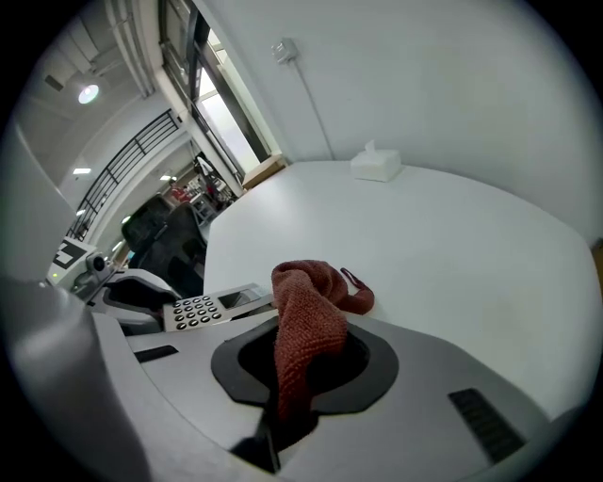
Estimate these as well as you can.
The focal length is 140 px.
Operator: Which is closer to the camera if you compare the surface at [211, 308] and the surface at [382, 290]?
Robot: The surface at [211, 308].
Operator: Which is closer to the camera if you compare the surface at [185, 258] and the surface at [407, 132]?
Robot: The surface at [407, 132].
Operator: Which is closer to the camera if you compare the surface at [372, 224] and the surface at [199, 281]?
Robot: The surface at [372, 224].
